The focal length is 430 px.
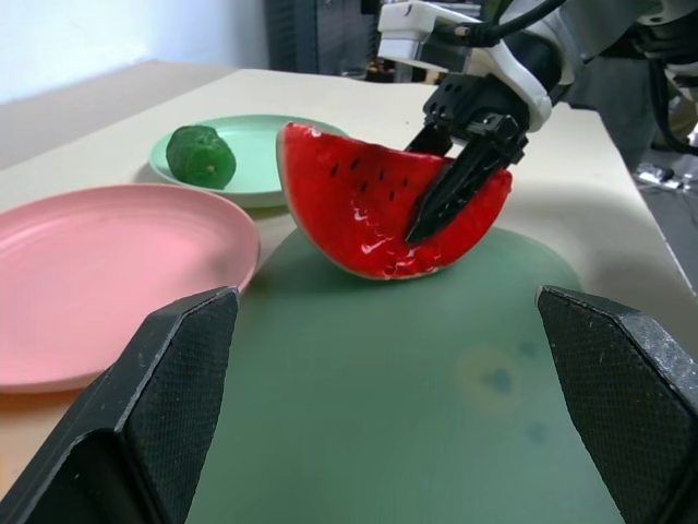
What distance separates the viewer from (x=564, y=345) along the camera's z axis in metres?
0.088

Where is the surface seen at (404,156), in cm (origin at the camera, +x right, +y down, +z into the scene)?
(3.3, -6.4, 25.6)

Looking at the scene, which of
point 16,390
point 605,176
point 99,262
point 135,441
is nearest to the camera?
point 135,441

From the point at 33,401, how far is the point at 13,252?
13.8 cm

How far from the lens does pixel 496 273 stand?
295 mm

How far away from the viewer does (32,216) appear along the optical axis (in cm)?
31.0

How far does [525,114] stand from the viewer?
25.4cm

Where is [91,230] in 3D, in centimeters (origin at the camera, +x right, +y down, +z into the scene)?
(-19.4, -2.6, 32.0)

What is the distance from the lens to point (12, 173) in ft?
1.375

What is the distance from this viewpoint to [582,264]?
0.313m

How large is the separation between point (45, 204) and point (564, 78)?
37.2cm

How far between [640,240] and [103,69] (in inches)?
33.50

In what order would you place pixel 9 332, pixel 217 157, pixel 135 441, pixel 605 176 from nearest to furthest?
pixel 135 441 < pixel 9 332 < pixel 217 157 < pixel 605 176

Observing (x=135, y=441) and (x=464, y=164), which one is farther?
(x=464, y=164)

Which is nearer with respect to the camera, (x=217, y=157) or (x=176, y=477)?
(x=176, y=477)

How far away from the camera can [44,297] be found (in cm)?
26.1

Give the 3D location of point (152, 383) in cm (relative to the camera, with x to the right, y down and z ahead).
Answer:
(-2.9, 1.7, 6.3)

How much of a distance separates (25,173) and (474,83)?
1.404 ft

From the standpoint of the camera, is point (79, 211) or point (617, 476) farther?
point (79, 211)

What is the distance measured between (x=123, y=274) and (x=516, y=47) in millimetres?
283

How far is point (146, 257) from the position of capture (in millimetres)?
299

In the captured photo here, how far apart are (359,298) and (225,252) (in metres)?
0.103

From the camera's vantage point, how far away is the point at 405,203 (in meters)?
0.264
